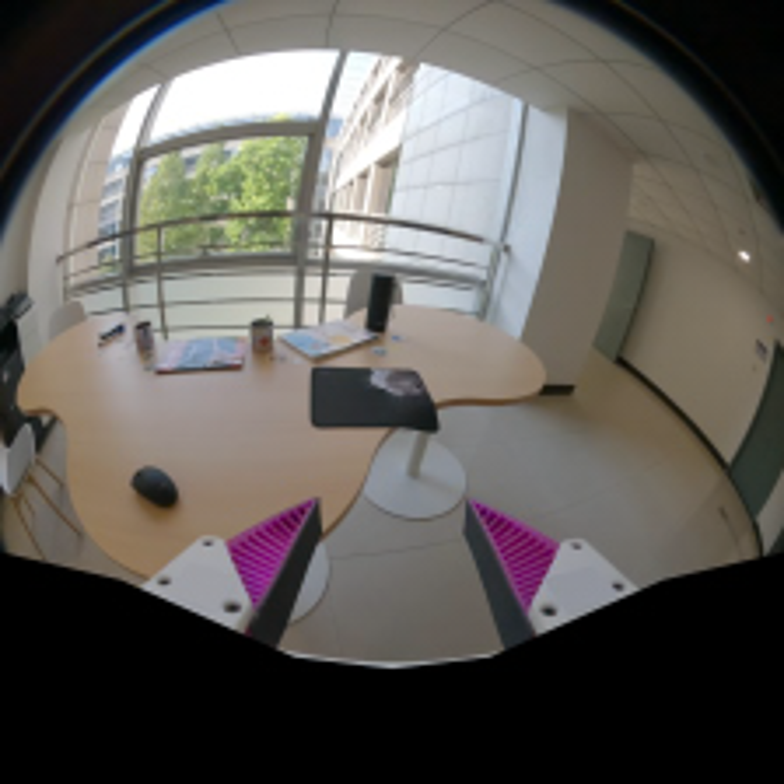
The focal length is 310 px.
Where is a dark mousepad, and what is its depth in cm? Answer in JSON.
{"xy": [337, 397], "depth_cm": 71.9}
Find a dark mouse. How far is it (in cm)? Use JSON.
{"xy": [152, 484], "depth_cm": 36.1}
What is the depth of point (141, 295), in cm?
167.0
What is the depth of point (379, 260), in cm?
215.4
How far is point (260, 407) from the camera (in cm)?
63.7
